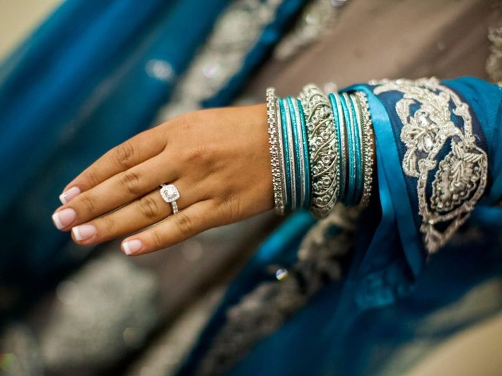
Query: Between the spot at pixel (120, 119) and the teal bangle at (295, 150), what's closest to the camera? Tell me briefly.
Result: The teal bangle at (295, 150) is closer to the camera.
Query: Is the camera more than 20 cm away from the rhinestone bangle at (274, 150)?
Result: yes
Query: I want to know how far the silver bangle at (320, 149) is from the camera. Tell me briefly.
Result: 26.6 cm.
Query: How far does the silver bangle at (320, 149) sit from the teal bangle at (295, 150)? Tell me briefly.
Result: 1.4 cm
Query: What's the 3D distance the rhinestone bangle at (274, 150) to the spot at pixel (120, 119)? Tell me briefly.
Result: About 16.0 cm, straight-line.
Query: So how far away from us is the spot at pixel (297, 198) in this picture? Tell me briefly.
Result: Roughly 27.5 cm.
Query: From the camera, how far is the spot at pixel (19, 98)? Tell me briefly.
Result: About 35.6 cm from the camera.
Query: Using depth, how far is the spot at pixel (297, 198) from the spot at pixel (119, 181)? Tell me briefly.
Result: Around 9.8 cm, point to point.
